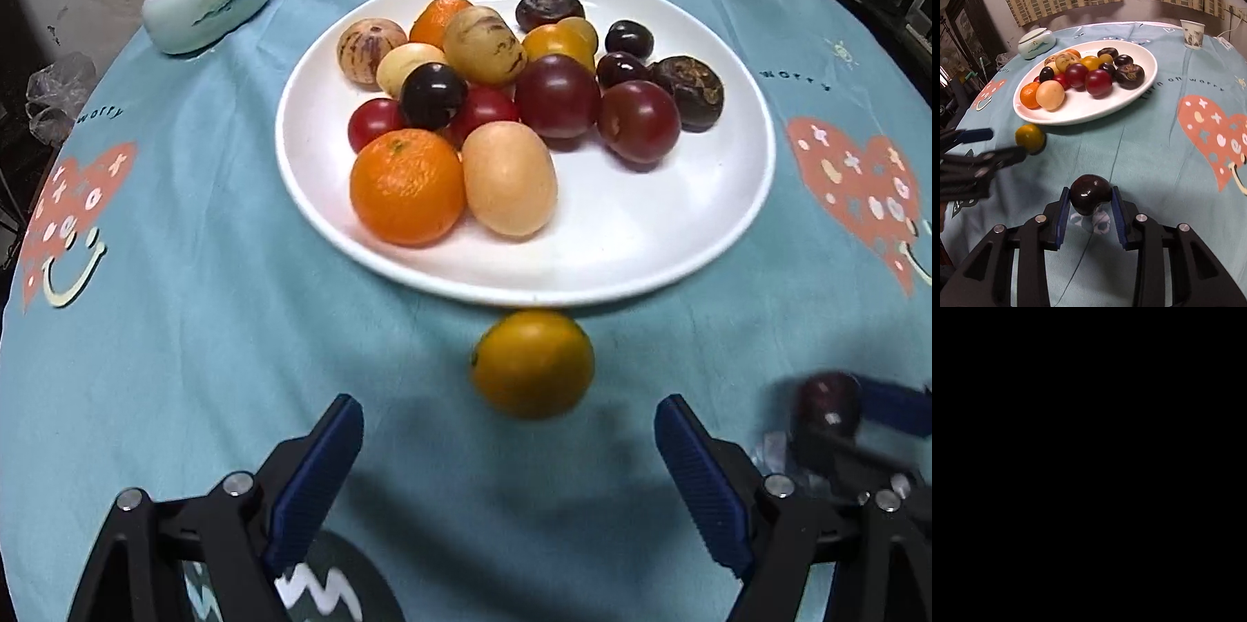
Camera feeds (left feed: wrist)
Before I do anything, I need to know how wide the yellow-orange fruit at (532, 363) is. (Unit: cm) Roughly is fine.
About 4 centimetres

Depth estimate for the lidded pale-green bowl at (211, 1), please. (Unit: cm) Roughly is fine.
About 22 centimetres

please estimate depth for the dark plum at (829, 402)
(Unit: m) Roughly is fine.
About 0.12 metres

